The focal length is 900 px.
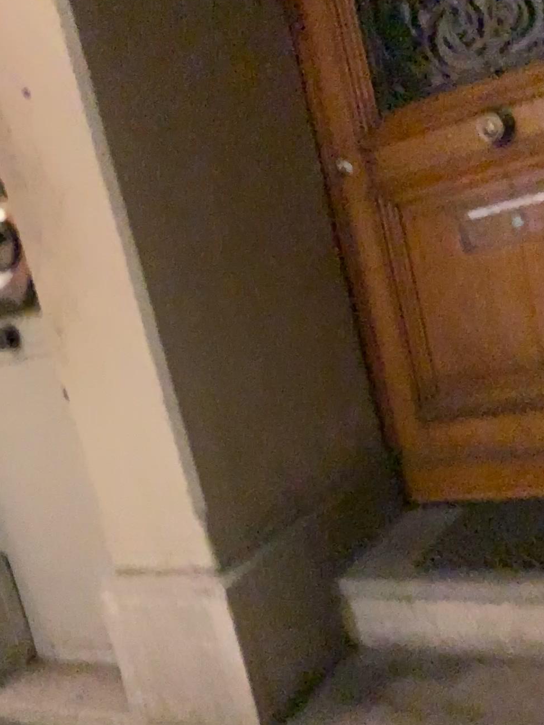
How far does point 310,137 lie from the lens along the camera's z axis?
2.31 meters

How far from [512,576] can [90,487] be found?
2.99 ft

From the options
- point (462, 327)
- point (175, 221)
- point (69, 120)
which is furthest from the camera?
point (462, 327)

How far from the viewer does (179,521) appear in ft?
5.89

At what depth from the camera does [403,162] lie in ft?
7.35

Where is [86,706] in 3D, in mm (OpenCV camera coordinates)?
(-459, 853, 2189)

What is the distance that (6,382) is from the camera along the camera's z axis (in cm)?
222

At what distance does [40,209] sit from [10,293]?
0.37m

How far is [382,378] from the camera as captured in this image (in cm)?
238

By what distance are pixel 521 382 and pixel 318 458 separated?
0.53m

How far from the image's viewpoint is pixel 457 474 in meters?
2.33

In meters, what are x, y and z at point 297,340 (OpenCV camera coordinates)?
(0.06, -0.05, 2.14)

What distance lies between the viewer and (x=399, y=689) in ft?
6.23

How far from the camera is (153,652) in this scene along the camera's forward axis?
189 centimetres

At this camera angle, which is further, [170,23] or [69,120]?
[170,23]

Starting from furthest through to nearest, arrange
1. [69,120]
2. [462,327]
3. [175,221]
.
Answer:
[462,327] → [175,221] → [69,120]

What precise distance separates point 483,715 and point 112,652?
88 cm

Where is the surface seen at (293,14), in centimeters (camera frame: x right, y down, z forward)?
(5, -85, 228)

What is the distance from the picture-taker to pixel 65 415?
2073 millimetres

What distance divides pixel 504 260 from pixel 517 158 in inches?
9.0

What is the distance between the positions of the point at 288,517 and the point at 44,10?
1.13 metres

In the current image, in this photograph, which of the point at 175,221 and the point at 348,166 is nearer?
the point at 175,221
